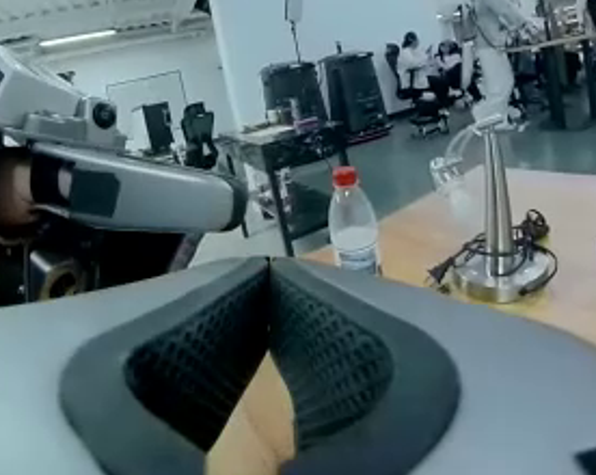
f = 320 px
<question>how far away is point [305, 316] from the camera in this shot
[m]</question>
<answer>Around 0.102 metres</answer>
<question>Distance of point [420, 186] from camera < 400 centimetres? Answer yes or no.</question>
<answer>Yes</answer>
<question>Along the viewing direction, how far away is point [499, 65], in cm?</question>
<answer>Around 232.9 centimetres</answer>
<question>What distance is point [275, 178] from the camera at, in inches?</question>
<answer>Around 65.0 inches</answer>
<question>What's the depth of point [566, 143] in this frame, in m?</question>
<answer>Around 2.070 metres</answer>
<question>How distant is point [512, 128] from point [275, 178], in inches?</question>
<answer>Around 94.4 inches</answer>
